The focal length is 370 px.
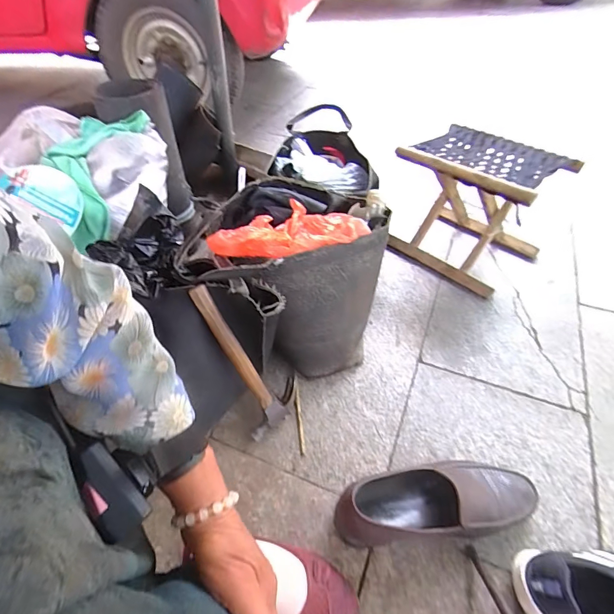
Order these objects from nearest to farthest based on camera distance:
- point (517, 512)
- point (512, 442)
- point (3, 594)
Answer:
point (3, 594) < point (517, 512) < point (512, 442)

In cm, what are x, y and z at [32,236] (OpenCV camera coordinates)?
(-15.6, -4.0, 21.3)

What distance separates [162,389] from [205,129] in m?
1.047

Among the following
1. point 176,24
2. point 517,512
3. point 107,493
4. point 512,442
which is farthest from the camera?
point 176,24

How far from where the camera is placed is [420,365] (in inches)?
28.97

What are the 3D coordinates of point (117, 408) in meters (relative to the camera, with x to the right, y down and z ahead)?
(-0.143, 0.077, 0.282)

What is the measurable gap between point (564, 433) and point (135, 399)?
2.205 feet

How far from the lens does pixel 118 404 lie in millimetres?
281

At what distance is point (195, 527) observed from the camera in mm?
283

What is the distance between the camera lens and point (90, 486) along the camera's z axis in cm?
26.9

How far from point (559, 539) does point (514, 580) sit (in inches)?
4.31

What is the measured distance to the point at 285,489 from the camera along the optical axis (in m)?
0.584

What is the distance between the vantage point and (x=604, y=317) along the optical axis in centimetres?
79.3

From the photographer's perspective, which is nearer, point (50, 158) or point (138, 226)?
point (138, 226)

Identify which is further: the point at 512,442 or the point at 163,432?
the point at 512,442

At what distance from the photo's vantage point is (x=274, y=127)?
5.793ft

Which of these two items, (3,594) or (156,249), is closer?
(3,594)

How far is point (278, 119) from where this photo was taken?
6.782ft

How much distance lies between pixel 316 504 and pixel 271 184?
577mm

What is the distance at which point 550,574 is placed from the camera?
428mm

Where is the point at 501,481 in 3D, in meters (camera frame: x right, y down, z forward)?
(0.279, 0.251, 0.537)

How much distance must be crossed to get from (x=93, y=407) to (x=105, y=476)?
0.052 m

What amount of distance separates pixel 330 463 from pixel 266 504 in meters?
0.116
